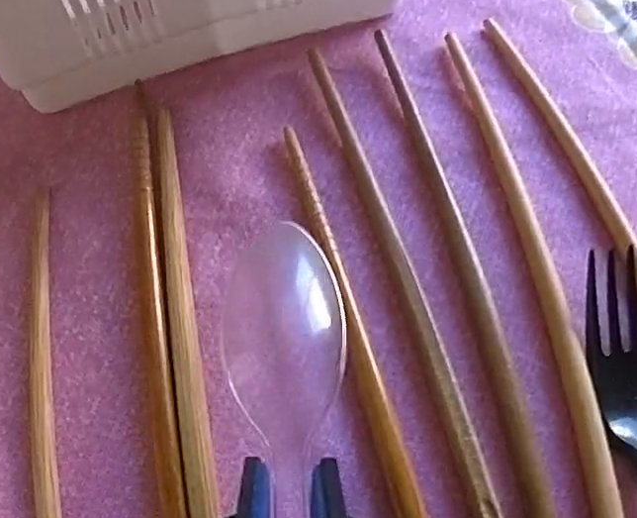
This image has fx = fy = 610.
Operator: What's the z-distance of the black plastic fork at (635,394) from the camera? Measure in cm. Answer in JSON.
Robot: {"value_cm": 14.3}
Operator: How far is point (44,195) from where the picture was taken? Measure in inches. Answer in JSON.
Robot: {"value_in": 6.8}
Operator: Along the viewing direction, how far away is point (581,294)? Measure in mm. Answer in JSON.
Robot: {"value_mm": 157}
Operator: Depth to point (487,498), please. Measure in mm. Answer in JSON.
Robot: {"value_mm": 133}
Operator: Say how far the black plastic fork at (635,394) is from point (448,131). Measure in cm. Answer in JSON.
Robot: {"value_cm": 9.3}
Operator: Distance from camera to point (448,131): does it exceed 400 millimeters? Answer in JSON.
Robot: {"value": false}
